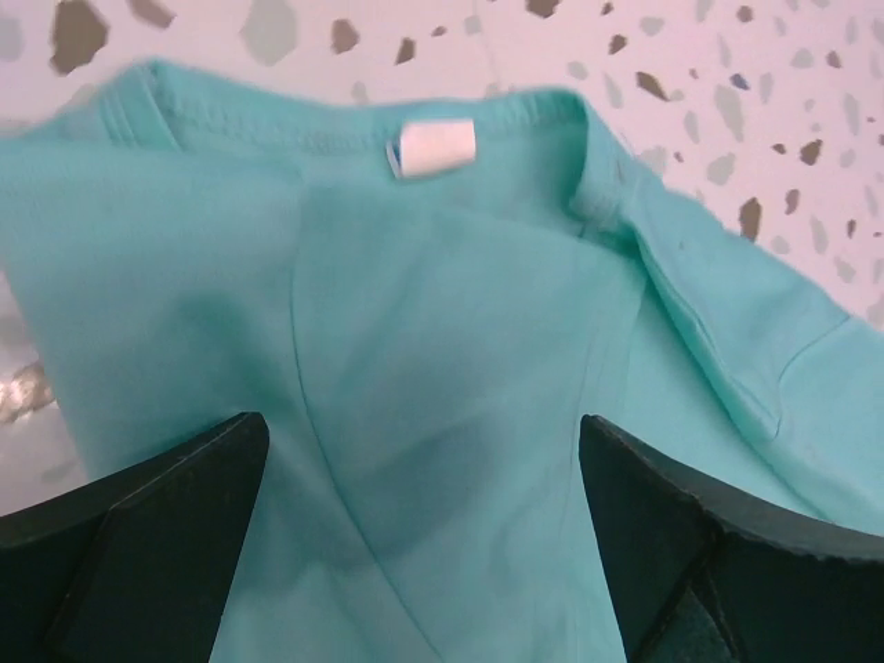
**Question:** I want a half-size crop that excludes the part of the cloth at (x=218, y=252). Which half do I discard, right or left?
**Answer:** left

**Question:** From which side should air be blown at the cloth at (x=218, y=252) to move it away from the photo's middle, right or left?
**Answer:** right

